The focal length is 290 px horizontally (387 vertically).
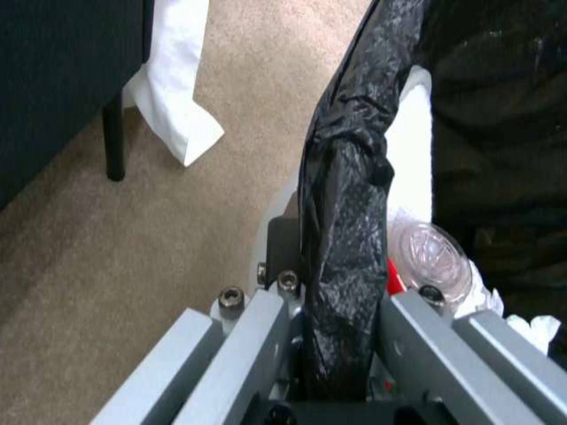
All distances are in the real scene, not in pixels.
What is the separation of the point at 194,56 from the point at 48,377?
35.6cm

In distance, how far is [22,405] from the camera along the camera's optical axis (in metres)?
0.334

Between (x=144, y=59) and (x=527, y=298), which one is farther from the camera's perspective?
(x=144, y=59)

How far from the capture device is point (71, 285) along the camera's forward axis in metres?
0.389

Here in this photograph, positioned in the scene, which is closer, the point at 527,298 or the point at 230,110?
the point at 527,298

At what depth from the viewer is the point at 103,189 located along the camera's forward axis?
0.443 meters

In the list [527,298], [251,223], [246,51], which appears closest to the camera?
[527,298]

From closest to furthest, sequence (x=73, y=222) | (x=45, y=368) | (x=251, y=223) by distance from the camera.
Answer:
(x=45, y=368)
(x=73, y=222)
(x=251, y=223)

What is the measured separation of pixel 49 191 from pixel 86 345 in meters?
0.175

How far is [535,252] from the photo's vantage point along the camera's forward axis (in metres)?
0.197

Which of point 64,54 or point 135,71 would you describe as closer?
point 64,54

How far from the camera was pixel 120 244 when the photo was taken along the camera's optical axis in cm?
43.0

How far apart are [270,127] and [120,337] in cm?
40.5

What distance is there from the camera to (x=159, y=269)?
0.443 metres

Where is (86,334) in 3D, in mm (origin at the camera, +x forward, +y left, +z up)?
(380, 261, -122)

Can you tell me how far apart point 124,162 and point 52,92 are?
0.767 ft

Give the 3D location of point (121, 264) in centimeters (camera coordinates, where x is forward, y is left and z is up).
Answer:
(42.2, 23.7, -5.9)

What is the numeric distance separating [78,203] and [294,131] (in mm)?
422

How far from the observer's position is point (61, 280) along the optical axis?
0.385m

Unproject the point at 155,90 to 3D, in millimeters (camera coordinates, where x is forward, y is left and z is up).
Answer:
(396, 176, 125)

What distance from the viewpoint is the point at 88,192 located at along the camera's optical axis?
1.422 feet

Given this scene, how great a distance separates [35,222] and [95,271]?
3.63 inches

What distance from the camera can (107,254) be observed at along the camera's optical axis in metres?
0.419
